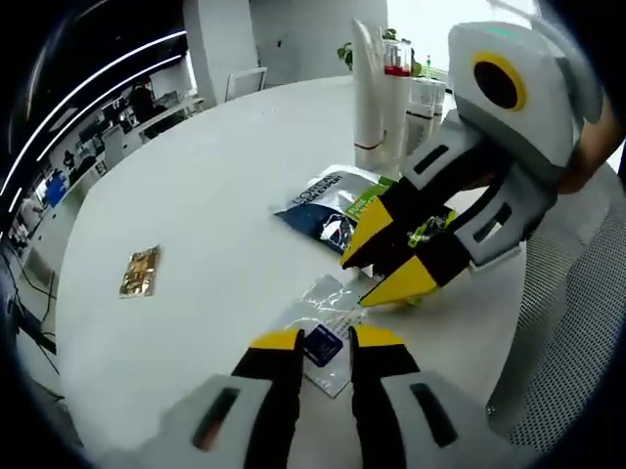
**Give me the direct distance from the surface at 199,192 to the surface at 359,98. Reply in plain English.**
Just about 0.237 meters.

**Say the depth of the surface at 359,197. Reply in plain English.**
It's 0.205 meters away.

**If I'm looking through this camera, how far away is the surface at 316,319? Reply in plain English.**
It's about 0.132 meters away.

